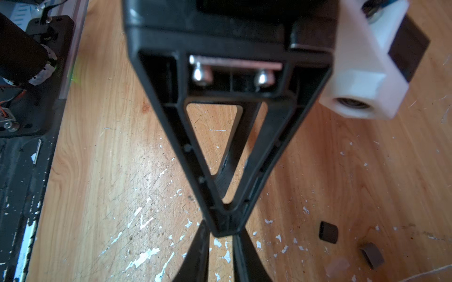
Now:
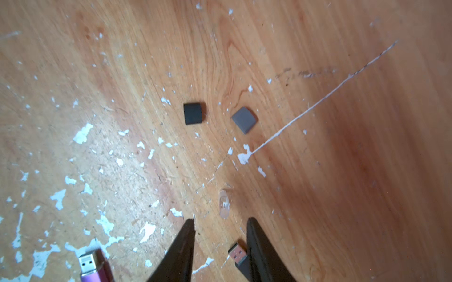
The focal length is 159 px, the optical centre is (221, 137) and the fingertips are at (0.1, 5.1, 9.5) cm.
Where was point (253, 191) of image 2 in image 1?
out of view
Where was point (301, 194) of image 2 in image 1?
out of view
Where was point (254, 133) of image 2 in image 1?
[379, 271]
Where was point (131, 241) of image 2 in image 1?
out of view
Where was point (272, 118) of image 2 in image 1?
[397, 264]
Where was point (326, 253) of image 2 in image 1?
out of view
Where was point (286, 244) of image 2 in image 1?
out of view
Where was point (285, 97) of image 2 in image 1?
[410, 249]
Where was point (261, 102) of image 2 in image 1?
[387, 244]
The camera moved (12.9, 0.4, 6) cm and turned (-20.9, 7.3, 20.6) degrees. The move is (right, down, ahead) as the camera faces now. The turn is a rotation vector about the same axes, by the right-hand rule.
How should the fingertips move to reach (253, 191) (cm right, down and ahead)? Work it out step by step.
In image 1: out of view, so can't triangulate
Depth ≈ 14.7 cm
Right of the camera ≈ 3.0 cm
Down from the camera ≈ 4.6 cm
From the fingertips = (right, down, depth) - fingertips = (3.0, 4.6, 14.7) - (0.1, 5.1, 9.5) = (2.9, -0.5, 5.2) cm
Between the fingers? no
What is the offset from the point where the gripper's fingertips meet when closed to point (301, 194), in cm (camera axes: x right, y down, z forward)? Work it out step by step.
In image 1: out of view, so can't triangulate
Depth ≈ 15.0 cm
Right of the camera ≈ 7.6 cm
Down from the camera ≈ 5.0 cm
From the fingertips = (right, down, depth) - fingertips = (7.6, 5.0, 15.0) - (0.1, 5.1, 9.5) = (7.5, -0.1, 5.5) cm
Between the fingers? no
